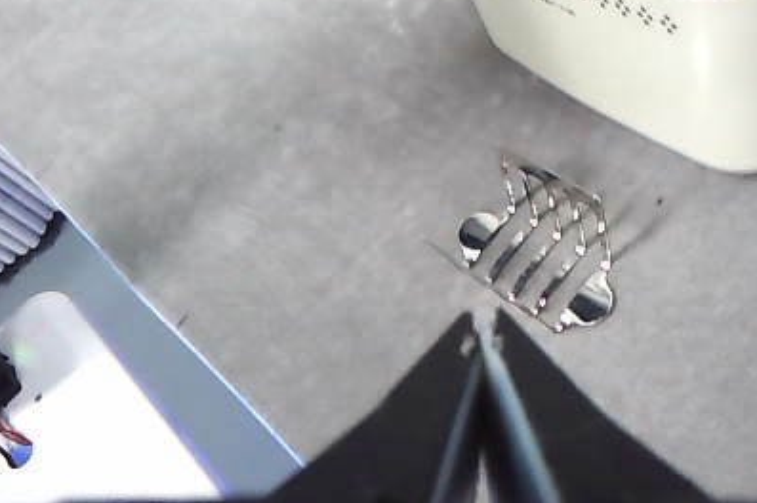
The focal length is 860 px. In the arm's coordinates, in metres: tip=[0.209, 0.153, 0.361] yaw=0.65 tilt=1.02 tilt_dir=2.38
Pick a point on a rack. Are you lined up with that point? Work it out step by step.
Rack: at (540, 246)
Where the gripper would land, going straight down: below the image
Offset right in the image ≈ -0.048 m
Offset up in the image ≈ 0.223 m
Image right, in the arm's axes = (cos(yaw), sin(yaw)) = (cos(0.65), sin(0.65)) = (0.796, 0.605)
Image up, in the arm's axes = (-sin(yaw), cos(yaw)) = (-0.605, 0.796)
Move = offset right × image right + offset up × image up = -0.048 × (0.796, 0.605) + 0.223 × (-0.605, 0.796) = (-0.173, 0.148) m
Target = tip + move = (0.209, 0.153) + (-0.173, 0.148) = (0.036, 0.301) m
Distance to move = √((-0.173)² + 0.148²) = 0.228 m
Lined up (within 0.02 m)? 0.228 ≥ 0.02, so no
